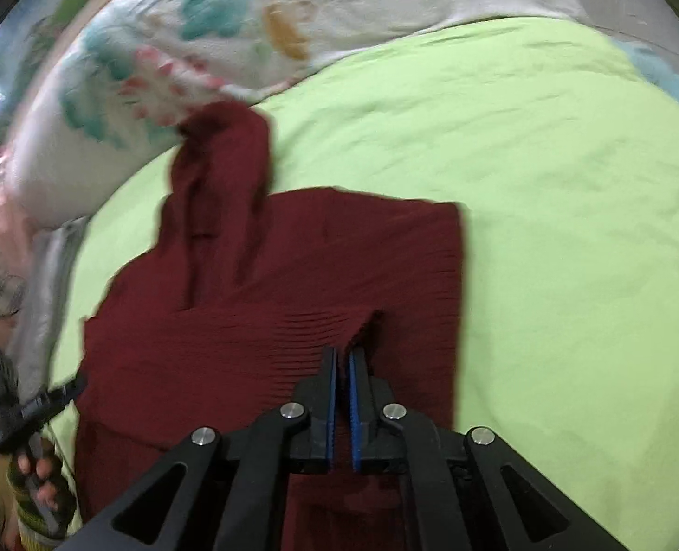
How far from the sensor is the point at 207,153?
35.7 cm

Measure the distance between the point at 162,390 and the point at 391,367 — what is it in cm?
19.0

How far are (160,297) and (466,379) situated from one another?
0.293 meters

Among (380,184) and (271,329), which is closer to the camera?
(271,329)

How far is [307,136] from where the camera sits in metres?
0.305

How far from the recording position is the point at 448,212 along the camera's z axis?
0.522 feet

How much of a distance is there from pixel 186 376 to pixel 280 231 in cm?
14.1

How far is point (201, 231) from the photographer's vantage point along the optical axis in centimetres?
29.4

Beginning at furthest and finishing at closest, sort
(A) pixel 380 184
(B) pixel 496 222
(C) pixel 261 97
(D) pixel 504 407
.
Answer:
(C) pixel 261 97 → (A) pixel 380 184 → (B) pixel 496 222 → (D) pixel 504 407

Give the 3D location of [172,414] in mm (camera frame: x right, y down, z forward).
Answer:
(-132, 108, 177)

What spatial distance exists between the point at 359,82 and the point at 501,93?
18.4 cm

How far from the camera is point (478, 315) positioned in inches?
5.41

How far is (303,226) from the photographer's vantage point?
0.222 meters

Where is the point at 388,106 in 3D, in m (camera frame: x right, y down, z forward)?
(0.053, -0.185, 0.269)

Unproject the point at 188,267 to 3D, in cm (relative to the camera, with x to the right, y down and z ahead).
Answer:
(-15.8, -0.9, 27.0)

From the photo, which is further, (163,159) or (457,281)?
(163,159)

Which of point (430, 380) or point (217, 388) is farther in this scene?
point (217, 388)

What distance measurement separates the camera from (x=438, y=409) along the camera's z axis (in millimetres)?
113

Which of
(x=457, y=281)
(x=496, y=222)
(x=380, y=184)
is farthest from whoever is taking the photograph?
(x=380, y=184)

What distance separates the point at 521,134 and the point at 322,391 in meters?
0.250

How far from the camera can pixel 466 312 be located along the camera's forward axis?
14.1 cm

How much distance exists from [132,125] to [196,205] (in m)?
0.311

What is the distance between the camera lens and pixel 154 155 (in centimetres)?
45.3
